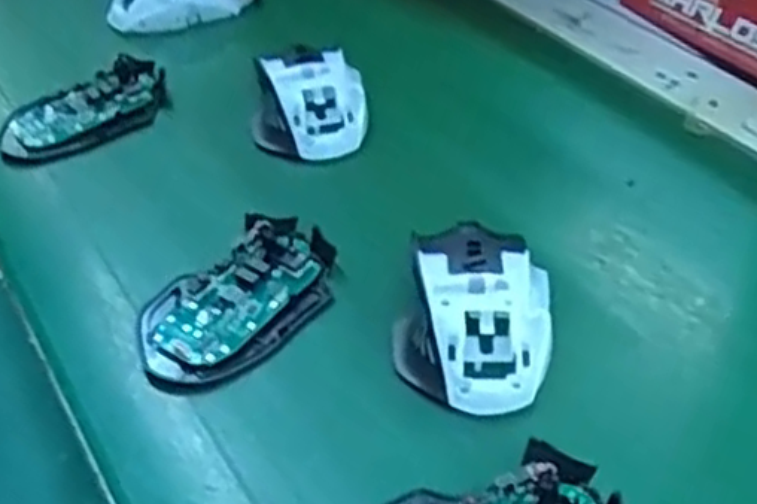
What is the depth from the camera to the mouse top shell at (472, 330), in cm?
45.7
